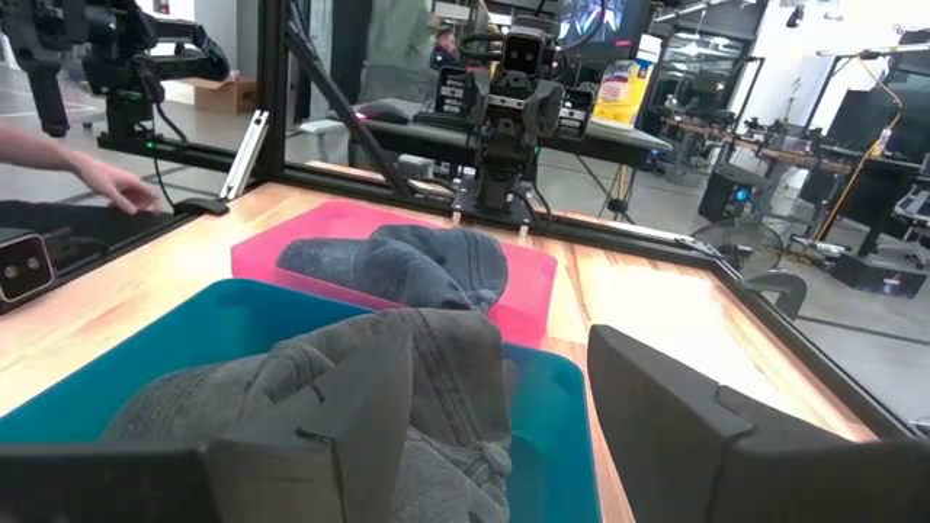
Operator: How long is a straight line from the fingertips to the pink bin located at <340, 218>?
A: 42.6 cm
B: 62.0 cm
Robot: A
Operator: Right or left: which way to slide the gripper toward the grey hat located at <417, 266>?
A: right
B: left
Robot: B
Operator: After a 40 cm push forward along its pointing axis, is the end effector still shy of the grey hat located at <417, 266>?
A: No
B: Yes
Robot: A
